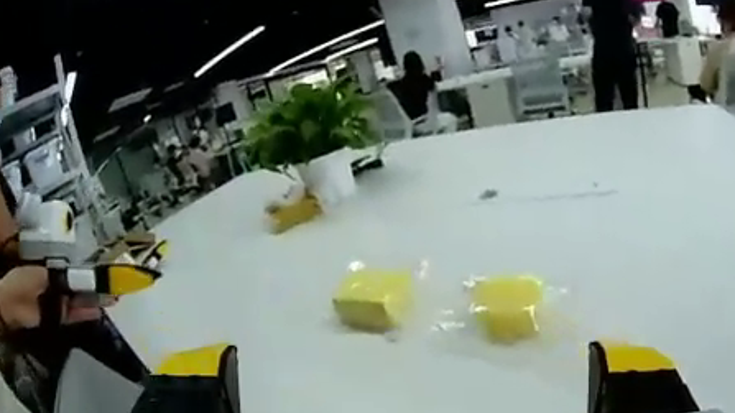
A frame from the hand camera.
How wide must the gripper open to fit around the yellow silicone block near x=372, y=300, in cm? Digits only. 10
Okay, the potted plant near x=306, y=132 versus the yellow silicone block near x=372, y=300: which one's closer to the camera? yellow silicone block
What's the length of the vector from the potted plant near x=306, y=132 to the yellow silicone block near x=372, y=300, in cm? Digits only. 52
